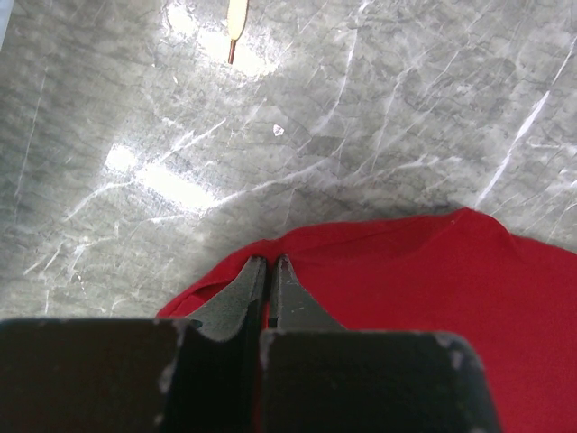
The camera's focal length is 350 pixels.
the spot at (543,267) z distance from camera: 25 centimeters.
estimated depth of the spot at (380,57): 21 centimeters.
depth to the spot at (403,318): 26 centimeters.
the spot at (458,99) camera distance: 22 centimeters.
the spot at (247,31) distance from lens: 21 centimeters.
